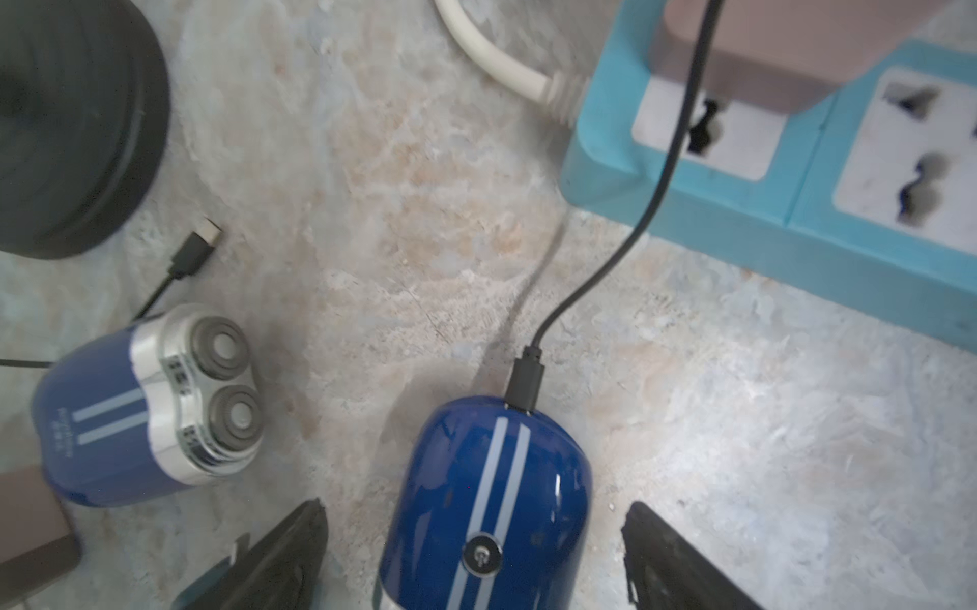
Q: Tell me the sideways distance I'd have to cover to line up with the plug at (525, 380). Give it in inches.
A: Right 0.6in
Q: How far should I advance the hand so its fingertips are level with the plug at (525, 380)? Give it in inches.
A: 0.7in
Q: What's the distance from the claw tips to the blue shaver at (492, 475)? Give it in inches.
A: 0.7in
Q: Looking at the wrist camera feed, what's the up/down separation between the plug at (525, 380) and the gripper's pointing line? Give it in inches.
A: Up 1.1in
